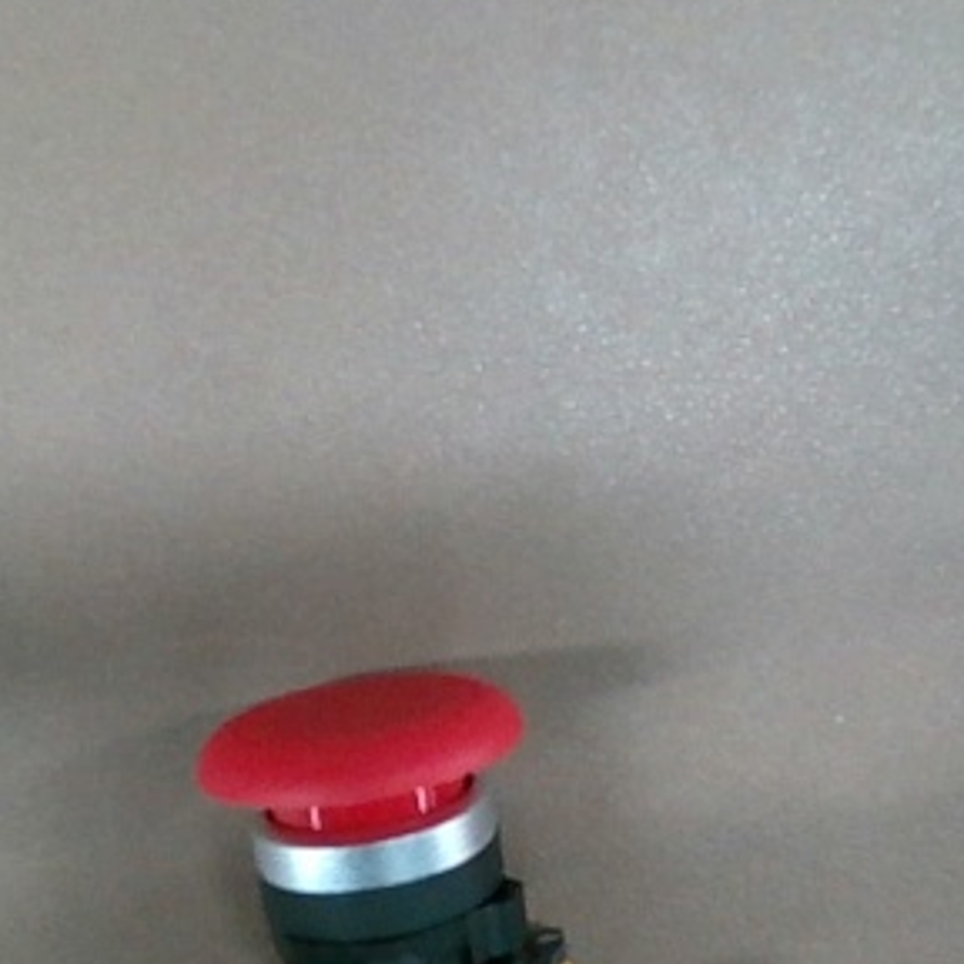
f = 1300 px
[INFO] width across the red-capped button (centimetres): 3.5
[INFO] the red-capped button camera distance (centimetres): 14.5
